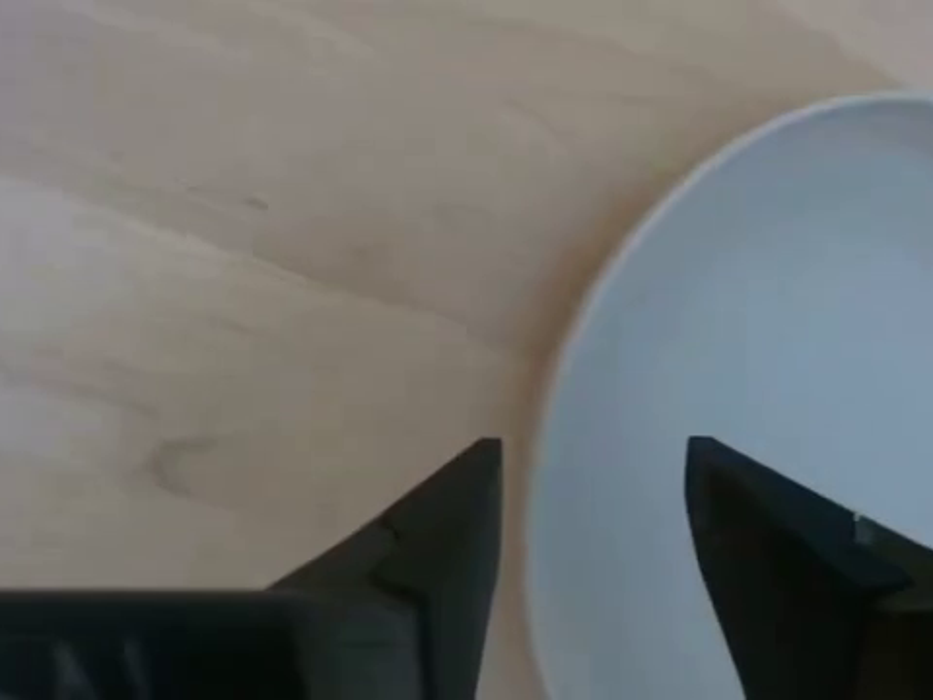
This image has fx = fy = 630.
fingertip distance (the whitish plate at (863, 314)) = 9.7 centimetres
